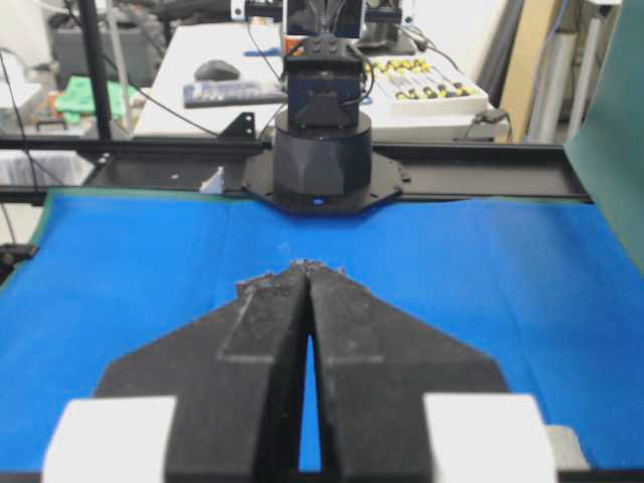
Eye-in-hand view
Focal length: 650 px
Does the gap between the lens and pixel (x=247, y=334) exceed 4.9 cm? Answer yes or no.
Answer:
Yes
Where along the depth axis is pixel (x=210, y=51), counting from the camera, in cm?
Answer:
151 cm
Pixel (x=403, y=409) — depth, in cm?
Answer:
7 cm
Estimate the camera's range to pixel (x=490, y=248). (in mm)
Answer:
725 mm
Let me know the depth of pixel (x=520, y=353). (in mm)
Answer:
574 mm
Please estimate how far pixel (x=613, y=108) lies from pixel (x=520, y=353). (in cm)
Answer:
37 cm
